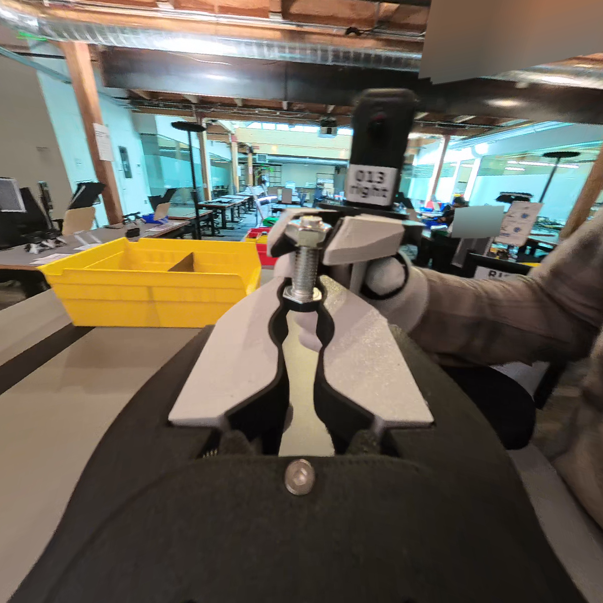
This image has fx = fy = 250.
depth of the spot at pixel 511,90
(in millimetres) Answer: 3455mm
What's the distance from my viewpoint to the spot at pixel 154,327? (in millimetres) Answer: 417mm
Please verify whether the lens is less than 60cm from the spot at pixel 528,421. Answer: yes
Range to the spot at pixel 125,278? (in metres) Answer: 0.367m
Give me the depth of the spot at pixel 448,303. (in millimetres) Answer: 271mm
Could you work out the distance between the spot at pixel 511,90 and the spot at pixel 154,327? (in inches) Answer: 206.2in
